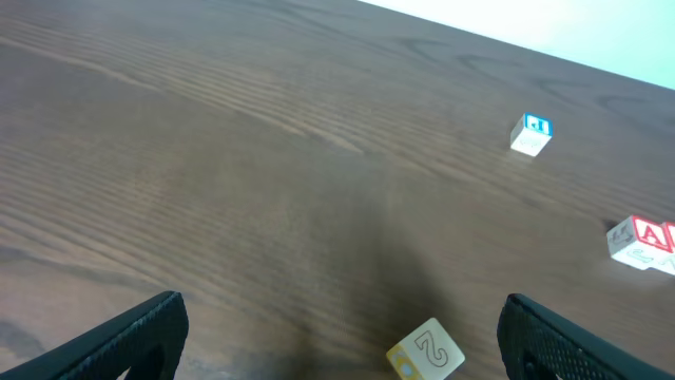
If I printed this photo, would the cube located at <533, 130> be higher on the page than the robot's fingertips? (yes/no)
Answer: Yes
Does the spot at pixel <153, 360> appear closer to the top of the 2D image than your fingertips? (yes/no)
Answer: No
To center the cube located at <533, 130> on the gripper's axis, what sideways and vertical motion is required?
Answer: 7.9 inches to the right; 1.1 inches down
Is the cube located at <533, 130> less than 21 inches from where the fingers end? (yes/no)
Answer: Yes
